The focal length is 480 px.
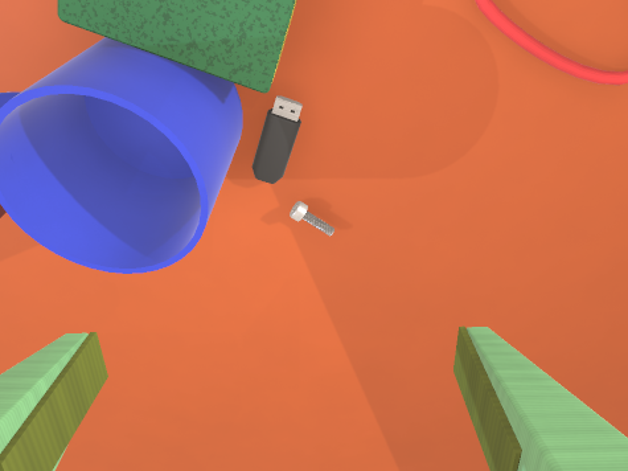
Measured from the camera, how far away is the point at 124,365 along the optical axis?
392 mm

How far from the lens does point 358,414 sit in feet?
1.379

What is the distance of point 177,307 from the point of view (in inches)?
13.78

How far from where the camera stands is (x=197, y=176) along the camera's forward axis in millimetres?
187

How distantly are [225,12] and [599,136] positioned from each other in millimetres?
206

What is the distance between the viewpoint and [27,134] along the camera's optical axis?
0.208 m

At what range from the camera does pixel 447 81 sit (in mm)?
244

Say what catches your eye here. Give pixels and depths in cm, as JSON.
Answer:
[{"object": "bolt", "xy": [310, 217], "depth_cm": 28.9}, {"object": "plug", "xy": [276, 139], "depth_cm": 25.7}, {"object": "mug", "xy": [106, 155], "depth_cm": 26.8}]

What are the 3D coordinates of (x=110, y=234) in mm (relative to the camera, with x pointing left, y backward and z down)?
(97, -233, 0)

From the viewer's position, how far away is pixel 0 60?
0.823 ft

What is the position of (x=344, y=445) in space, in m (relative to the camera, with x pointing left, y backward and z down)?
(-0.030, -0.451, 0.201)

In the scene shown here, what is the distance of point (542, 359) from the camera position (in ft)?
1.204
